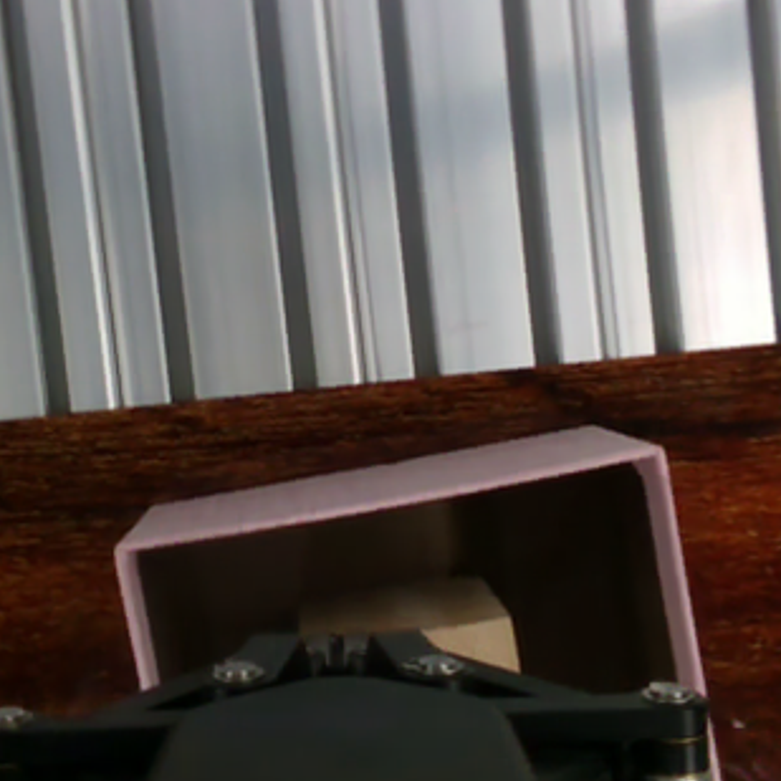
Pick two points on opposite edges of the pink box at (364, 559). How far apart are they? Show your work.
True size ≈ 15.1 cm
Edges: (117, 559), (681, 559)
Size in the image = 681 - 117 = 564 px
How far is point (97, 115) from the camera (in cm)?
36.9
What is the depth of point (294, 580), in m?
0.370
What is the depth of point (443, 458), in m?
0.361
